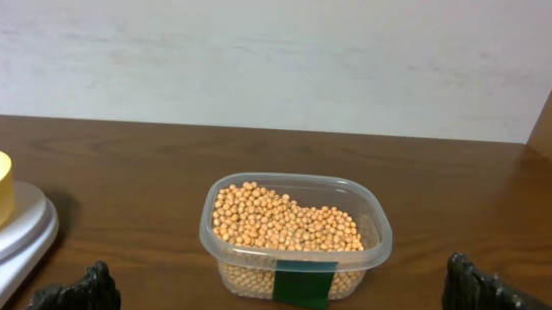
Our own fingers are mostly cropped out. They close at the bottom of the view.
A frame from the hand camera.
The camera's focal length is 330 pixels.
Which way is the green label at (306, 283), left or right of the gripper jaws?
Right.

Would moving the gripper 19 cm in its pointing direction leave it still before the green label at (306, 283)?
No.

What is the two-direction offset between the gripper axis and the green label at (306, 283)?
Right by 2.6 cm and down by 11.7 cm.

